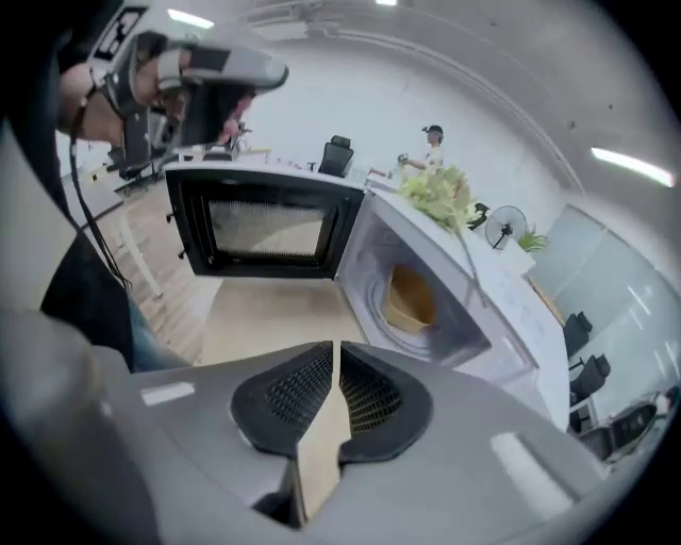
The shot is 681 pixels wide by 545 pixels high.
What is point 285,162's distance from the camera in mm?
2904

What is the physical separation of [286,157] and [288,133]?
1.582ft

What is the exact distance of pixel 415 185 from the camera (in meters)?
0.281

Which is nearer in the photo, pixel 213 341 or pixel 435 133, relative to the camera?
pixel 213 341

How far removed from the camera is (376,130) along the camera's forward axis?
2239 millimetres

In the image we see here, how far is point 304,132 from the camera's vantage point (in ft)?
8.242

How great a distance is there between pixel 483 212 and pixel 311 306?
3375mm

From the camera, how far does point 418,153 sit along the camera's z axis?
2.273 meters

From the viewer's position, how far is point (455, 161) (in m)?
2.180

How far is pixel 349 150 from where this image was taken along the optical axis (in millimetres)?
2409

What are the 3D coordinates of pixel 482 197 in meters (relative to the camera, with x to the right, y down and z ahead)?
(2.713, -1.362, 2.321)

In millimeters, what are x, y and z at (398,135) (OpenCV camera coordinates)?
(993, -2278, 2196)

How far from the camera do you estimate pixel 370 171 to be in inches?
98.89

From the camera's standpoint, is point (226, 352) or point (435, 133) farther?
point (435, 133)

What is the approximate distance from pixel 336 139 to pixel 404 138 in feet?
3.890

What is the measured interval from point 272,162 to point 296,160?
22.91 inches
